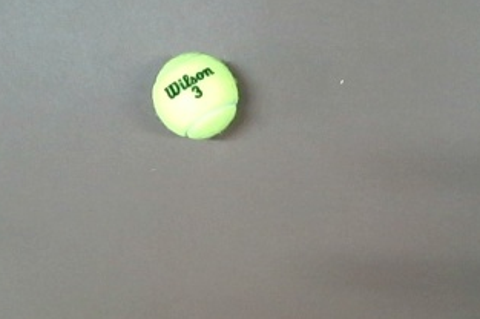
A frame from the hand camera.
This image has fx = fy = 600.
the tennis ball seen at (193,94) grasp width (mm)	67
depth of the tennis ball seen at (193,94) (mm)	460
